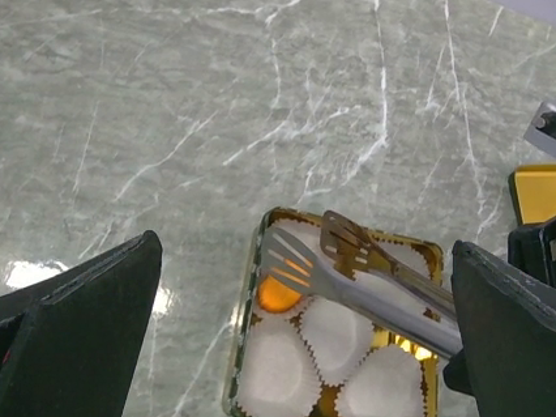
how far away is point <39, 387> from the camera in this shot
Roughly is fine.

It's about 9 cm away.

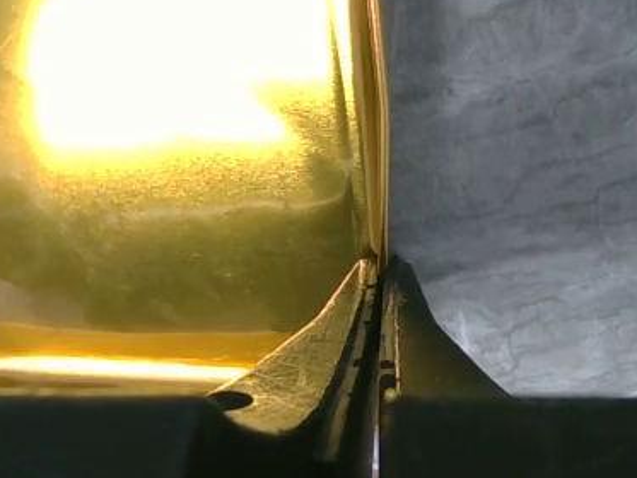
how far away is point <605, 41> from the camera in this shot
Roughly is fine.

It's about 10 cm away.

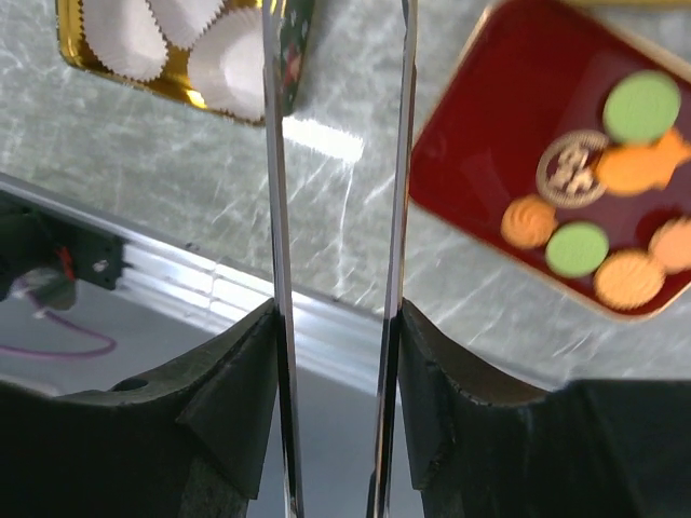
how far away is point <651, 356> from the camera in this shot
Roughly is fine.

It's about 38 cm away.

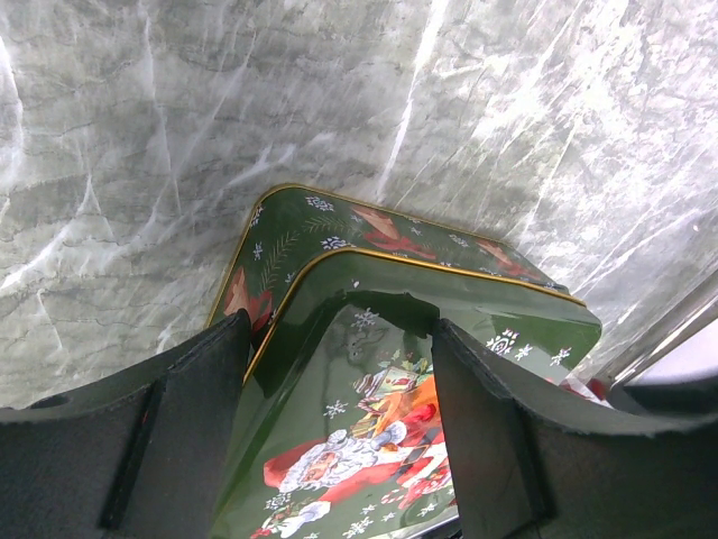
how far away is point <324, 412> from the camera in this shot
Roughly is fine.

It's about 15 cm away.

